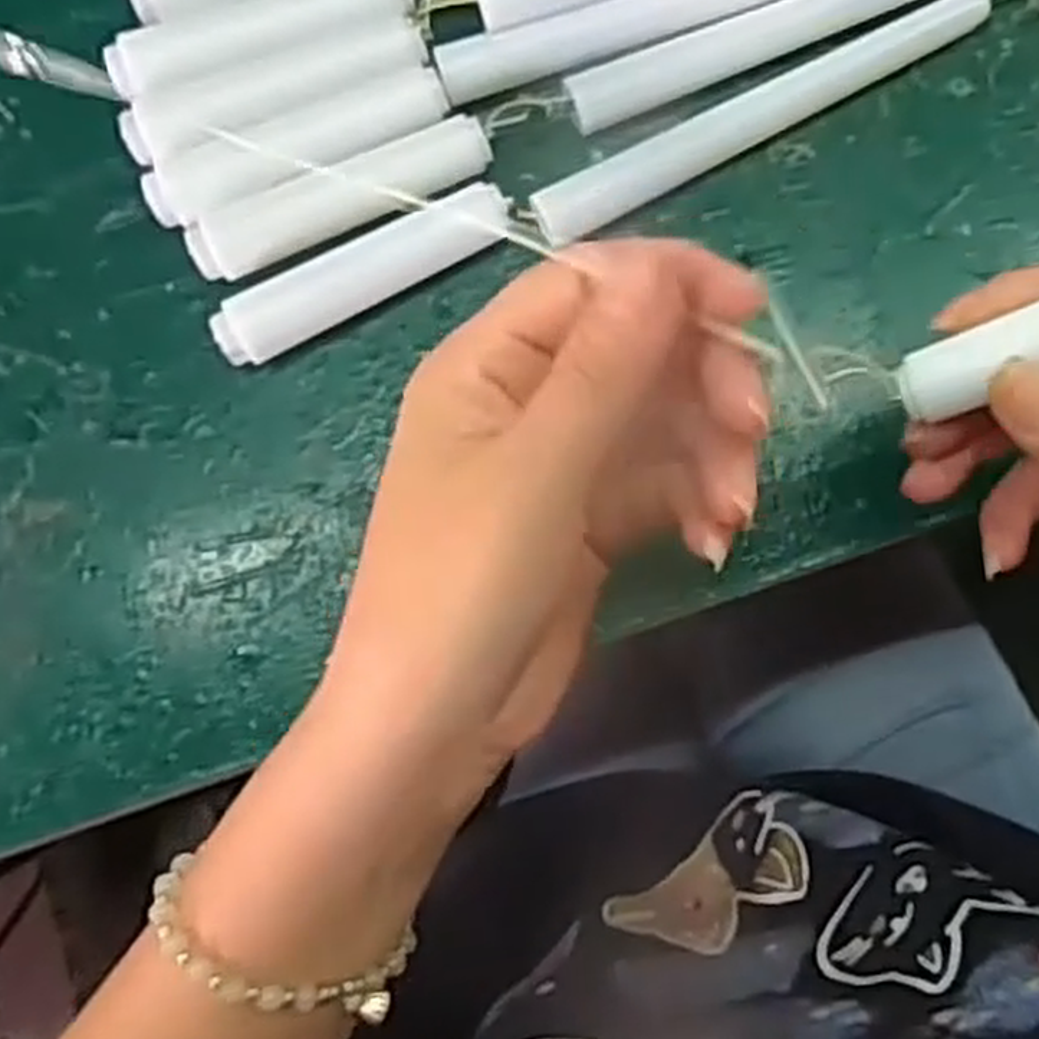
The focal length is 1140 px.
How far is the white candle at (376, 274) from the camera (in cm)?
32.5
